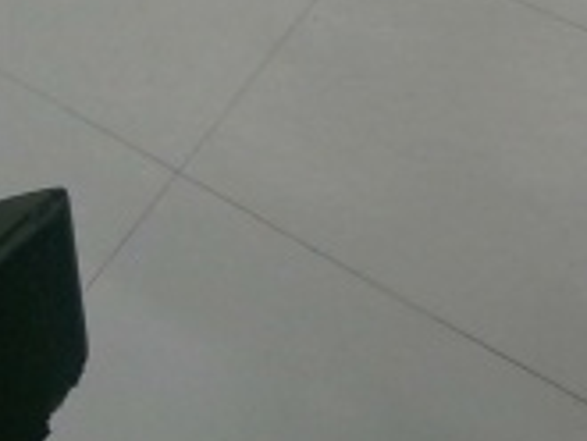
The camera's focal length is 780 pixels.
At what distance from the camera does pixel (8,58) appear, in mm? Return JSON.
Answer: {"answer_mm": 228}
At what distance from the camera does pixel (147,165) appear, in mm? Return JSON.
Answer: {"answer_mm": 208}
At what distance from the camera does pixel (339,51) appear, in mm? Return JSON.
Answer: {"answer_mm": 214}
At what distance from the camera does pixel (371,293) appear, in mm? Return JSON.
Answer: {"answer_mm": 186}
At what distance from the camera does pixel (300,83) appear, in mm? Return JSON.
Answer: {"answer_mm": 212}
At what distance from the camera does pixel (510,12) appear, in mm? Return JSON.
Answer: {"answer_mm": 212}
